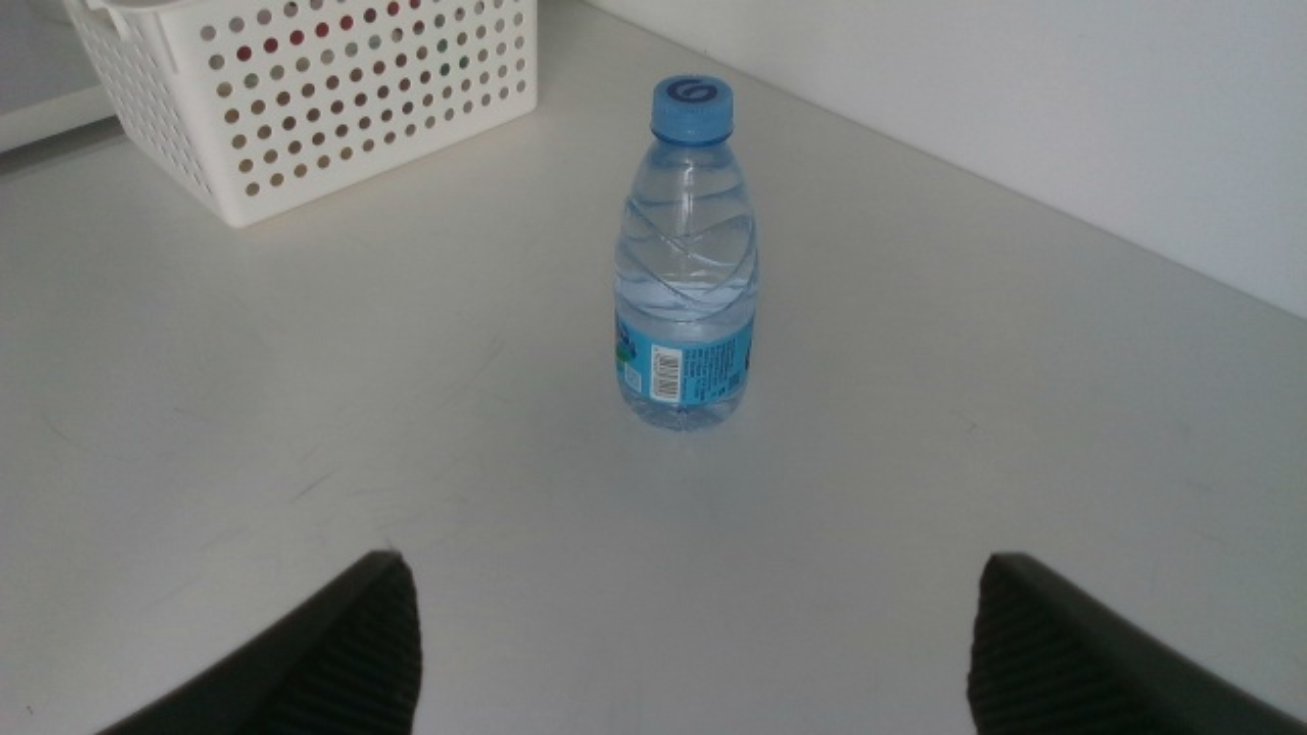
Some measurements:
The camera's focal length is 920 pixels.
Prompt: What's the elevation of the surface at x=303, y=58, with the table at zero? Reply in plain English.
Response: Relative to the table, the height of the surface at x=303, y=58 is 97 mm.

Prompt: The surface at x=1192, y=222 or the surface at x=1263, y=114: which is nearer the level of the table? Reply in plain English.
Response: Of the surface at x=1192, y=222 and the surface at x=1263, y=114, the surface at x=1192, y=222 is lower.

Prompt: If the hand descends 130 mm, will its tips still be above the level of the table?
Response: Yep.

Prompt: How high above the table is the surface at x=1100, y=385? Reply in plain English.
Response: Measured up from the table, the surface at x=1100, y=385 is at 0 mm.

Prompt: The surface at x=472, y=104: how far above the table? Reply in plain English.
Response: Measured up from the table, the surface at x=472, y=104 is at 22 mm.

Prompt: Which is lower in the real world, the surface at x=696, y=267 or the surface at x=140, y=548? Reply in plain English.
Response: Of the surface at x=696, y=267 and the surface at x=140, y=548, the surface at x=140, y=548 is lower.

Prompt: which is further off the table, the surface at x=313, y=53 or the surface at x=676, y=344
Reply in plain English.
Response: The one that's higher is the surface at x=313, y=53.

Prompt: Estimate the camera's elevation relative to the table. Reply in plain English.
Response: The lens's height over the table is 335 mm.

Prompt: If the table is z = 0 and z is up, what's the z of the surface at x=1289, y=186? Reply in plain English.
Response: Measured up from the table, the surface at x=1289, y=186 is at 60 mm.

